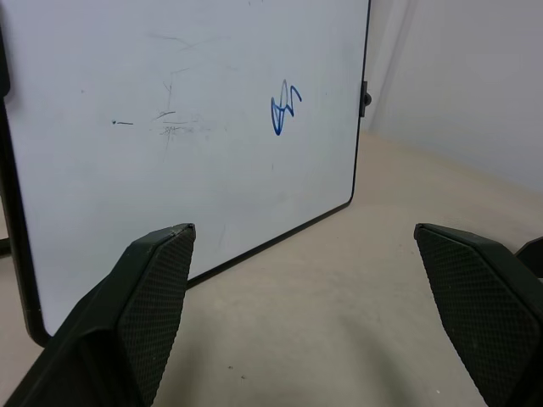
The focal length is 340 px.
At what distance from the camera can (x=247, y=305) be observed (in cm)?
17.8

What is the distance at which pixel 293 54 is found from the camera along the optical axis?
0.202 metres

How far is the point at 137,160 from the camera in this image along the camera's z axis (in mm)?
138

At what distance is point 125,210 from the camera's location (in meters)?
0.138

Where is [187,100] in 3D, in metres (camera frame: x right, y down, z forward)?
(-0.038, -0.047, 0.151)

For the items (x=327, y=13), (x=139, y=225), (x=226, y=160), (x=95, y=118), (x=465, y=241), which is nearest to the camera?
(x=465, y=241)

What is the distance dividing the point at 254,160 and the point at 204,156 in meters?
0.038

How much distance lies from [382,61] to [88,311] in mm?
917

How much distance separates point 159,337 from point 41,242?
0.069 m

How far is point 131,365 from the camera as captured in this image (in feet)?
0.208

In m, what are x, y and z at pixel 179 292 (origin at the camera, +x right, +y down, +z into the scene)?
(-0.026, 0.025, 0.093)

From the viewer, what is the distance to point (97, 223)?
130mm

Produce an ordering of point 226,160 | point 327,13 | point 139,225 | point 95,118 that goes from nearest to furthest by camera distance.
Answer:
point 95,118 < point 139,225 < point 226,160 < point 327,13

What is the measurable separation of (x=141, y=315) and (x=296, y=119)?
0.575 feet

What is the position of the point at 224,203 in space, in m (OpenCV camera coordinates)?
(-0.026, -0.001, 0.184)

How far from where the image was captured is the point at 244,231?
20.2 centimetres

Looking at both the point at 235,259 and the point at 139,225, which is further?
the point at 235,259

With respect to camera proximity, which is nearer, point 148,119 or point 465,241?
point 465,241

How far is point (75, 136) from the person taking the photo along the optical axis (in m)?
0.116

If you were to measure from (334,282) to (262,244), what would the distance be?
5.2 centimetres

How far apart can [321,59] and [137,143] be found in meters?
0.144

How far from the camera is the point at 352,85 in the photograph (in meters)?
0.265

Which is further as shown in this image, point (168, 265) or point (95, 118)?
point (95, 118)
